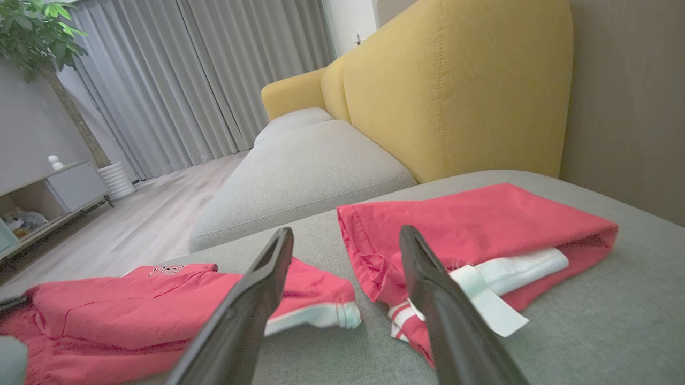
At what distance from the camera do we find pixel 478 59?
1.499 ft

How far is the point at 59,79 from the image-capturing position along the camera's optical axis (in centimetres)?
255.8

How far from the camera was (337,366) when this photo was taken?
0.186 metres

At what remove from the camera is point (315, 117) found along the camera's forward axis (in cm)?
181.4

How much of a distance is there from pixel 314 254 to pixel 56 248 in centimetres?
261.4

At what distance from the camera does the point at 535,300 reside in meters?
0.198

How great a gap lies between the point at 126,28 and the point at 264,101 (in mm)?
1854

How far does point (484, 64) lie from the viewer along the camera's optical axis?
46.0cm

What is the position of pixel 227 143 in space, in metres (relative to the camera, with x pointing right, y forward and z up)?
(-1.494, 3.399, 0.926)

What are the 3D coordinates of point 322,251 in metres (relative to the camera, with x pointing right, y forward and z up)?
(-0.024, 0.312, -0.044)

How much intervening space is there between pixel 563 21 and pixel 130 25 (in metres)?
3.933

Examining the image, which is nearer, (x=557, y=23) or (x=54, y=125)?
(x=557, y=23)

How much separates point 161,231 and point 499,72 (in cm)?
183.3

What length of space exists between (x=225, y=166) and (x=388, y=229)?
2.928 metres

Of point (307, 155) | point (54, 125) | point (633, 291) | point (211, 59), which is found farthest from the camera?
point (211, 59)

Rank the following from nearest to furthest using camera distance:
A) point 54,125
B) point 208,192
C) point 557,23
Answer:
point 557,23
point 208,192
point 54,125

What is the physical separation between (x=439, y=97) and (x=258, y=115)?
10.727ft

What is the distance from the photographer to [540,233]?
0.217 m

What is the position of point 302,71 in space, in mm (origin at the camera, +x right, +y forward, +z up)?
(-498, 3211, 1748)

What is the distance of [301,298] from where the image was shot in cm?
20.6

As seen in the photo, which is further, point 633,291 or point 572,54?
point 572,54

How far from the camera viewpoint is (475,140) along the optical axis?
0.520 m
